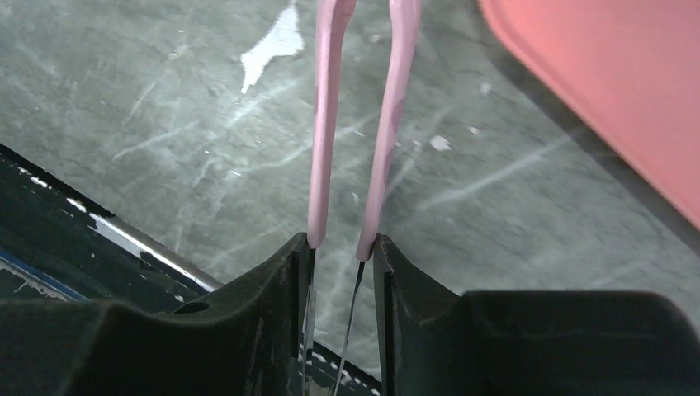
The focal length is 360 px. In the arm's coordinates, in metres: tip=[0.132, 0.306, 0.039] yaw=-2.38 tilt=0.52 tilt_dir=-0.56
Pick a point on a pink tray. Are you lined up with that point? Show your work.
Pink tray: at (611, 49)
Where the gripper would land: (353, 213)
Error right in the image ≈ 0.099 m
Error up in the image ≈ 0.074 m
Image right, in the arm's axes = (cos(yaw), sin(yaw)) = (cos(-2.38), sin(-2.38)) = (-0.724, -0.690)
Image up, in the arm's axes = (-sin(yaw), cos(yaw)) = (0.690, -0.724)
Move = error right × image right + error up × image up = 0.099 × (-0.724, -0.690) + 0.074 × (0.690, -0.724) = (-0.021, -0.122) m
New position = tip + move = (0.132, 0.306) + (-0.021, -0.122) = (0.111, 0.184) m
Distance to move = √((-0.021)² + (-0.122)²) = 0.124 m
Lined up (within 0.02 m)? 0.124 ≥ 0.02, so no
